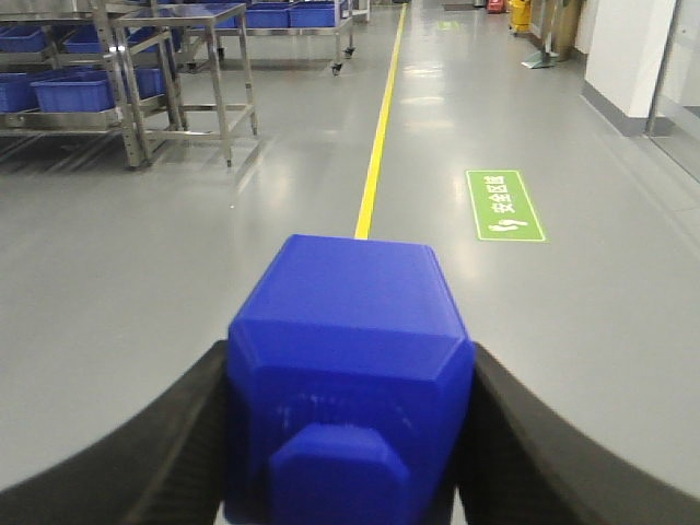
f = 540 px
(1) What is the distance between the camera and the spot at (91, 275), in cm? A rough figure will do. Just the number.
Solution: 206
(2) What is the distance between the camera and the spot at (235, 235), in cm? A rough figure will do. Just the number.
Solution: 230
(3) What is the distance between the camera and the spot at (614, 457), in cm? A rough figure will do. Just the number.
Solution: 8
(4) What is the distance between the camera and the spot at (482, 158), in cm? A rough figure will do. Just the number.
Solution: 301
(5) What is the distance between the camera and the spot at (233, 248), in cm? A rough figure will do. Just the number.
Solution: 220
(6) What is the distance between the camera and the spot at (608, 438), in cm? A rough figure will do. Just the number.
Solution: 134
